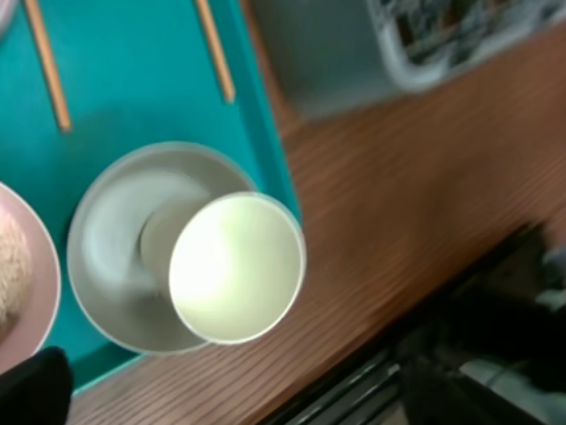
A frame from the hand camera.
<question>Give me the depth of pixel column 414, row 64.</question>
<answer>25.1cm</answer>
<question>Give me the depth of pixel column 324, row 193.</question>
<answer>35.0cm</answer>
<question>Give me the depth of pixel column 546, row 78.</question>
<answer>50.2cm</answer>
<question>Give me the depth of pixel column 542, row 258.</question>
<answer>49.7cm</answer>
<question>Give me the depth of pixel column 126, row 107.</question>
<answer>26.2cm</answer>
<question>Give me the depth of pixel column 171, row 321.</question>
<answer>25.9cm</answer>
